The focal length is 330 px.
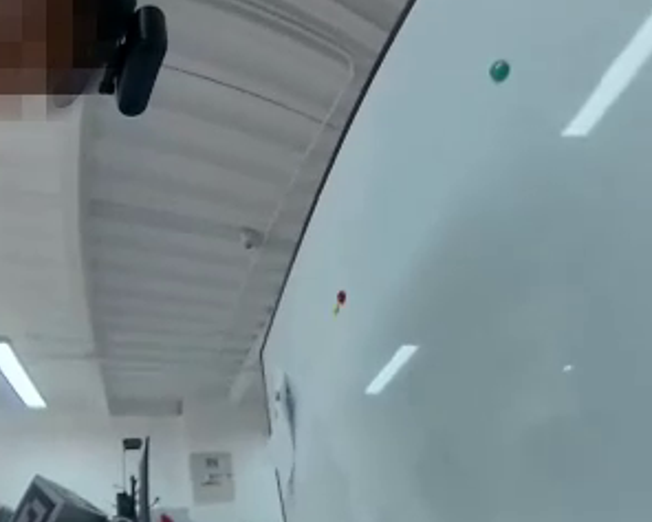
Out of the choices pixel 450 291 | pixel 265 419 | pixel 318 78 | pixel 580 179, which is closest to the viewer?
pixel 580 179

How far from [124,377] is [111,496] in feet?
4.523

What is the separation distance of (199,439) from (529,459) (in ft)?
14.728

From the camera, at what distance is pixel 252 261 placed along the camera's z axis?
2.615 metres

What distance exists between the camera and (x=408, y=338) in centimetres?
36.9

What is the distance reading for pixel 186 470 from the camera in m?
3.398

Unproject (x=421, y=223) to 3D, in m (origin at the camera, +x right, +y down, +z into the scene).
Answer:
(0.107, -0.045, 0.380)

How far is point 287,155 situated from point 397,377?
1854 mm

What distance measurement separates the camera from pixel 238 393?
407.6cm

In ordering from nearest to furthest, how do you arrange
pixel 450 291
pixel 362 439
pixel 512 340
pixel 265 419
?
pixel 512 340 < pixel 450 291 < pixel 362 439 < pixel 265 419

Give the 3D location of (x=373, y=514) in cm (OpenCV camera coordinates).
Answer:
(6.0, 35.3, 37.4)

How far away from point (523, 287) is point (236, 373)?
4.102m

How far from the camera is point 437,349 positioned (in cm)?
31.9

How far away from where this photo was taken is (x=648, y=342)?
14.0 cm

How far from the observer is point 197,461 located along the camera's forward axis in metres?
3.520

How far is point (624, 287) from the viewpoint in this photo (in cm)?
16.2

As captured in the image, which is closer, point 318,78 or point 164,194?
point 318,78

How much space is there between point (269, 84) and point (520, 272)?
1.786m

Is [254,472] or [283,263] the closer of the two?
[283,263]

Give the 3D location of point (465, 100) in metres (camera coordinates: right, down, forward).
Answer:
(0.138, -0.176, 0.338)

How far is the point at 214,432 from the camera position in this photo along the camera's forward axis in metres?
3.874

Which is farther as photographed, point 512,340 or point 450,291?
point 450,291

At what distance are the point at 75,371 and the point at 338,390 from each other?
3.504m
